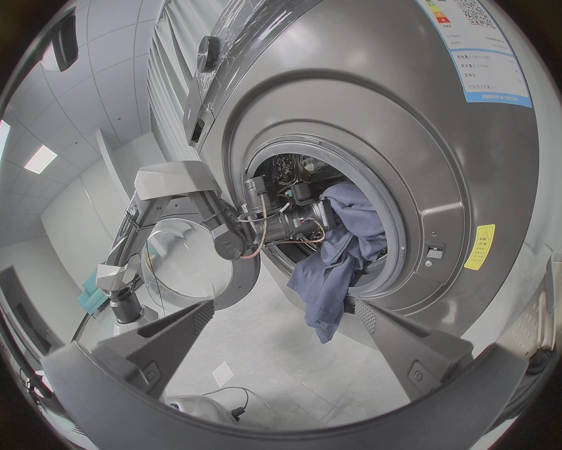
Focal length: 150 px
depth from camera for the surface at (389, 304)
Reply in plain English.
From the lens, the surface at (389, 304) is about 209 millimeters away.
Which one is closer to the lens, the surface at (273, 285) or the surface at (198, 246), in this image? Reply in plain English.
In this photo, of the surface at (273, 285) and the surface at (198, 246), the one closer to the camera is the surface at (198, 246).
The surface at (171, 242): more than 600 millimeters from the lens or not?
No.
How far does the camera sit from the surface at (296, 356)? Reply in plain English.
The depth of the surface at (296, 356) is 451 millimeters.
The surface at (214, 161) and the surface at (226, 255): which one is nearer to the camera? Reply in plain English.
Of the surface at (214, 161) and the surface at (226, 255), nearest the camera position is the surface at (226, 255).
What's the length of the vector from the surface at (214, 161) to the surface at (226, 255)? Reply in plain English.
Taking depth into account, the surface at (214, 161) and the surface at (226, 255) are 231 millimeters apart.
Tell me how far it is between the surface at (296, 356) and the surface at (198, 246). Reply in plain English.
The segment joining the surface at (296, 356) and the surface at (198, 246) has a length of 516 millimeters.
